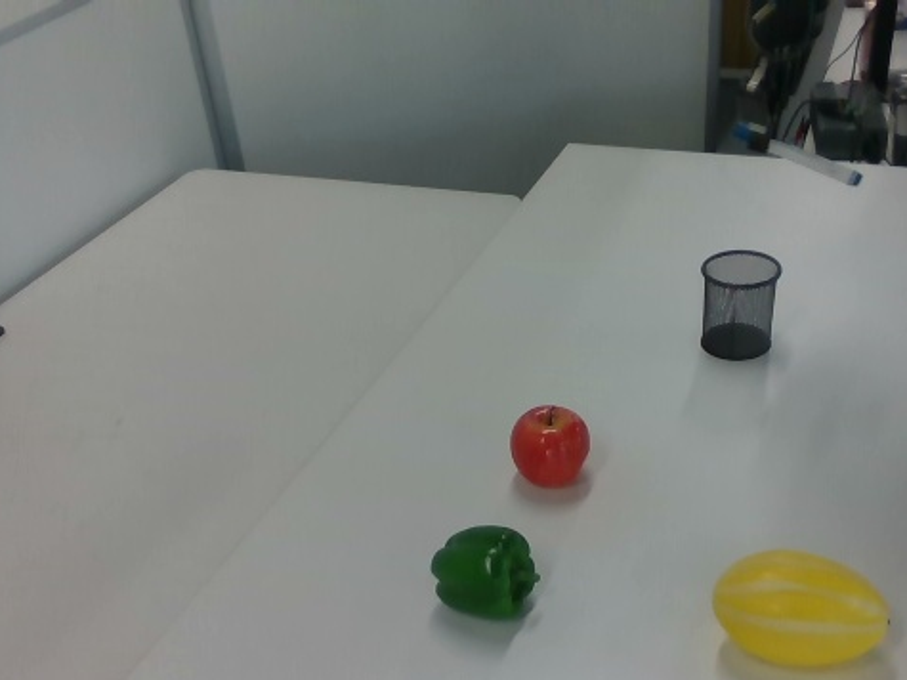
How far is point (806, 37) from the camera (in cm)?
110.6
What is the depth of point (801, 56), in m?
1.154
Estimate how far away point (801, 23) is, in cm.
109.4
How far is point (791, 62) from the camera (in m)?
1.137
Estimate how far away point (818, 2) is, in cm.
108.4
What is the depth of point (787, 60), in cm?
113.8
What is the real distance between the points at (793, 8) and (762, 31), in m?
0.037
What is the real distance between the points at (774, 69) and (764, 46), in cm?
2.4
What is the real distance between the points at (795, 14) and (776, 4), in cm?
2.2
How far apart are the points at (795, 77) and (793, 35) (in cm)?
7.8
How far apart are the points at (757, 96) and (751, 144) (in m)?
0.093
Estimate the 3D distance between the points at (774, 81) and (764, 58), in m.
0.028
